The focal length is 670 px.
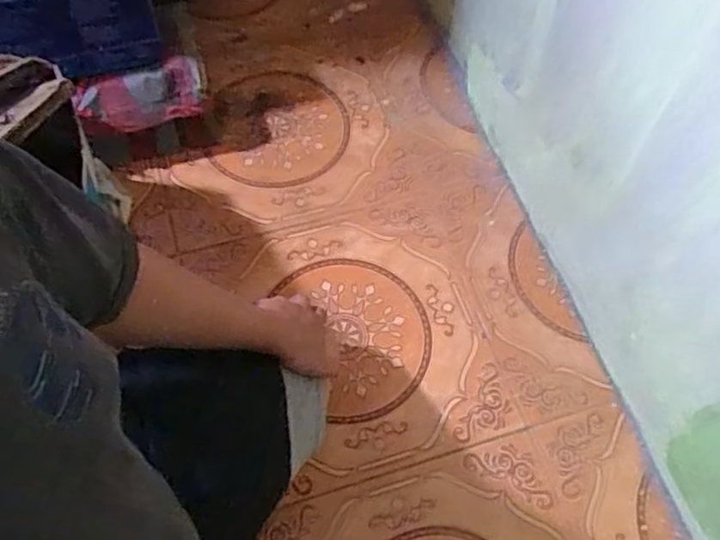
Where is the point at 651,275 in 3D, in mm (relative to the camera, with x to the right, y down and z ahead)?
(346, 7, 797)

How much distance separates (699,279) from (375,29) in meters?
0.77

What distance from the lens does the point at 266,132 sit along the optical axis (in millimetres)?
1134

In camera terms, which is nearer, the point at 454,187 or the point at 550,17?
the point at 550,17

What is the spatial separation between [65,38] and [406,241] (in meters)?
0.58

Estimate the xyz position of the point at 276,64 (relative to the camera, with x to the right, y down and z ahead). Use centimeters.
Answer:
(-15.1, -36.9, 121.3)

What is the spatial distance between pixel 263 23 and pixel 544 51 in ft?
1.85

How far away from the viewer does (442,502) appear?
0.86 meters

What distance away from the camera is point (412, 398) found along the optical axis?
92.3cm

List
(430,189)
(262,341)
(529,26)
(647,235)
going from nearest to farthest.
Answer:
(262,341) < (647,235) < (529,26) < (430,189)

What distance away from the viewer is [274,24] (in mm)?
1265

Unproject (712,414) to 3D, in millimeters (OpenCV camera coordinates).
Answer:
(393, 161, 750)

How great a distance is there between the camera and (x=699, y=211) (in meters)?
0.69

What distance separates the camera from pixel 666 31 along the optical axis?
2.370 ft

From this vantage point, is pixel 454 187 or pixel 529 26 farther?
pixel 454 187

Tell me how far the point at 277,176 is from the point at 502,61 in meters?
0.39

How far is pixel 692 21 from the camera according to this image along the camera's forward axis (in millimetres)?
676

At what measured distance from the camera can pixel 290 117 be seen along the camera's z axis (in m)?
1.15

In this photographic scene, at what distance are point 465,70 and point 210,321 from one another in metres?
0.72

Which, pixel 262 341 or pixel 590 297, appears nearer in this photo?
pixel 262 341

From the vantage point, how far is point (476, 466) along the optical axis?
0.88 metres

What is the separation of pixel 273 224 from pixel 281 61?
0.35 m

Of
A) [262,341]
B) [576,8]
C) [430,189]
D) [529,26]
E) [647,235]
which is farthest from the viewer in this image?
[430,189]
